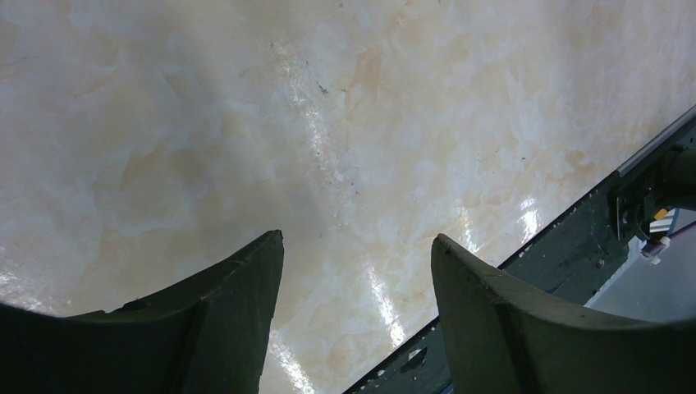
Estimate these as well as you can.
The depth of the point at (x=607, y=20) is 0.280m.
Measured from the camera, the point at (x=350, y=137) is 0.188m away.
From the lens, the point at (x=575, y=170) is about 0.305m away.
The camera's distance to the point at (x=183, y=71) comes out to 0.143m.
